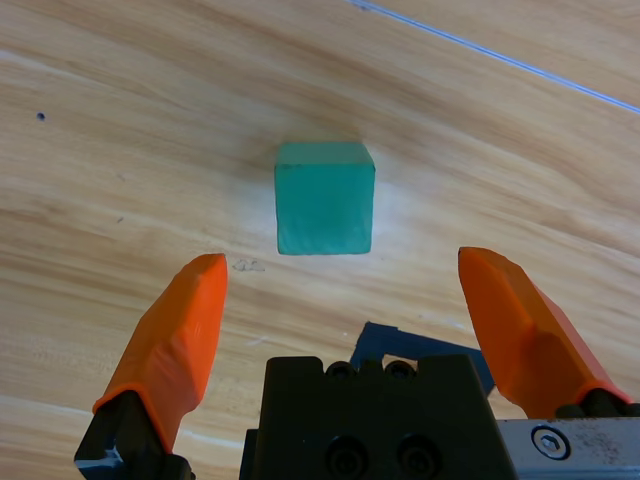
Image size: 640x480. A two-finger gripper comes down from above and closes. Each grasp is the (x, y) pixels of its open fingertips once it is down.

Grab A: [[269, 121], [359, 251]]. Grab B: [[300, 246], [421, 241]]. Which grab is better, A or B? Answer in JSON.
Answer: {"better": "A", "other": "finger_hits_object"}

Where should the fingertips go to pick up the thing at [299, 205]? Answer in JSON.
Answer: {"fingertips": [[259, 189], [388, 188]]}

